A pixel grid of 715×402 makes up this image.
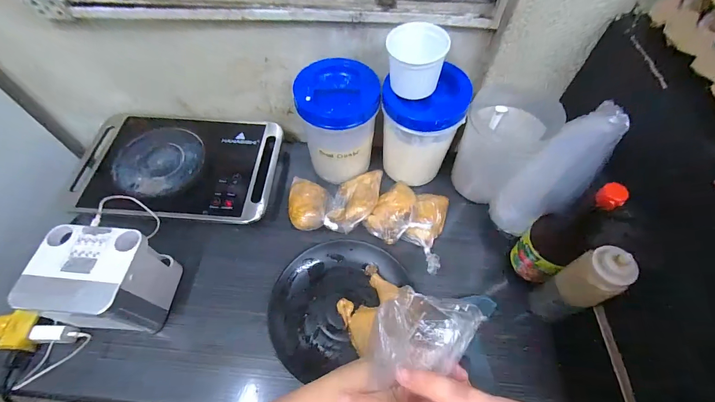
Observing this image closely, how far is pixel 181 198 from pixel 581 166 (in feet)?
2.43

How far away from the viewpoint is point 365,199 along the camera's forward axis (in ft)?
2.29

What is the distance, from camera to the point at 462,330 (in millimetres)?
264

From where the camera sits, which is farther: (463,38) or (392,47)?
(463,38)

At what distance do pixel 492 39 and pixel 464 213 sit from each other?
0.40 metres

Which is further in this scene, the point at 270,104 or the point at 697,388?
the point at 270,104

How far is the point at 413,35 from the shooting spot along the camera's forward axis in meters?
0.55

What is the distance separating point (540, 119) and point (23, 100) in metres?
1.23

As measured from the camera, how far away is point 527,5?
52.6 centimetres

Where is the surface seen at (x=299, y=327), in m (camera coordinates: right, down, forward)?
(-0.107, 0.235, 0.601)

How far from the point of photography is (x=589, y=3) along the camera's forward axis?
529 mm

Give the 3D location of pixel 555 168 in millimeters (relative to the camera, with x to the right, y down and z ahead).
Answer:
(325, -54, 533)

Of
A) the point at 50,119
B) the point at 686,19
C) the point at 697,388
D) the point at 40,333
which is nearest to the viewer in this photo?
the point at 697,388

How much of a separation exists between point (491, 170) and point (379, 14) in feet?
1.20

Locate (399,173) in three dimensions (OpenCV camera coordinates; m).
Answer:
(0.096, -0.063, 0.746)

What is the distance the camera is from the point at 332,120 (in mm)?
626

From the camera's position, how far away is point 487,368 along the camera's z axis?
0.56 metres

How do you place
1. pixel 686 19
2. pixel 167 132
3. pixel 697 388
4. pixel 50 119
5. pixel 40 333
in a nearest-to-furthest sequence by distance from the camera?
1. pixel 697 388
2. pixel 686 19
3. pixel 40 333
4. pixel 167 132
5. pixel 50 119

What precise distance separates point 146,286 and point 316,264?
292 millimetres

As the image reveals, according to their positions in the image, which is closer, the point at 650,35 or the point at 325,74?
the point at 650,35

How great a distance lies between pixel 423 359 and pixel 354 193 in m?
0.48

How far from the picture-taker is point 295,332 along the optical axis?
0.59 metres

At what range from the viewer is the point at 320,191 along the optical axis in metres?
0.71
